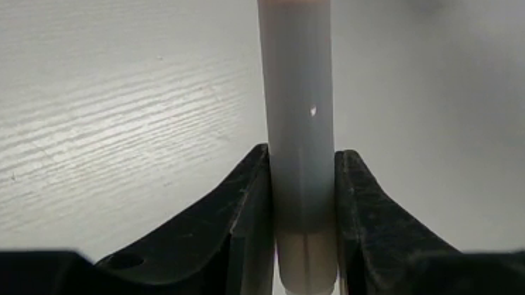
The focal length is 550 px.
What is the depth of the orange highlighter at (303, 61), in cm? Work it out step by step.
Real size ≈ 1.3 cm
Endpoints: (263, 63), (330, 60)
Apparent size = sqrt((330 - 263)^2 + (63 - 60)^2) = 67 px
Depth = focal length * real size / apparent size = 550 * 1.3 / 67 = 10.7 cm
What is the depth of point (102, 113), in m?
0.275
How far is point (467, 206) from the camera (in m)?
0.380
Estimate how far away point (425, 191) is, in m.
0.365
